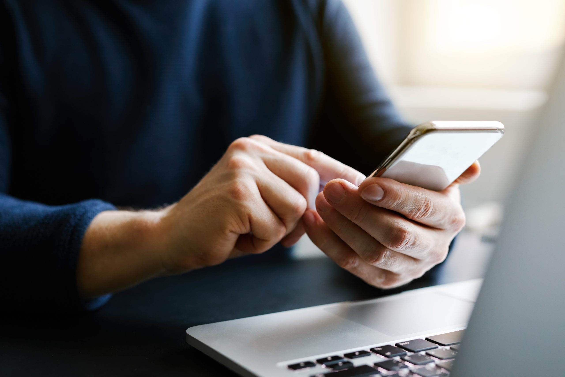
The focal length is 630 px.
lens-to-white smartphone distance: 37.5cm.
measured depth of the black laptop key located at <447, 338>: 37.6cm.
